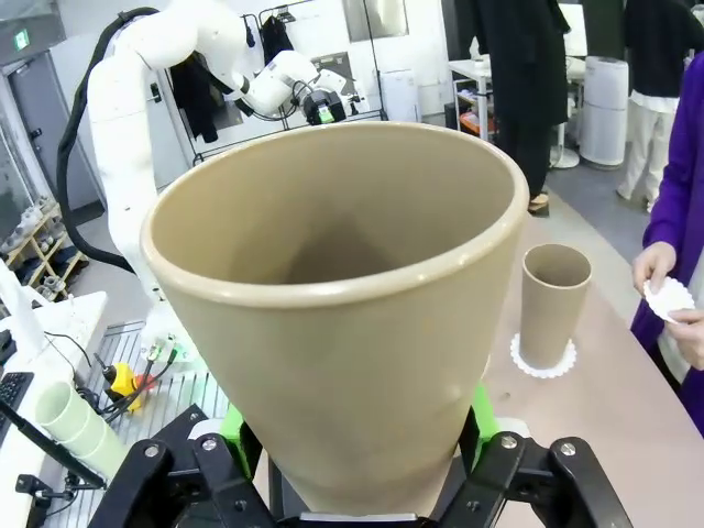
Query: From where the camera stands, is pixel (x=315, y=421) or pixel (x=509, y=154) closer?
Result: Pixel (x=315, y=421), by the look of it.
Query: If I'm looking through this camera, how far away is pixel (x=183, y=64)? Round it.
Result: It's 3.0 meters away.
Query: the depth at pixel (x=574, y=80)? Round it.
Result: It's 2.6 meters away.
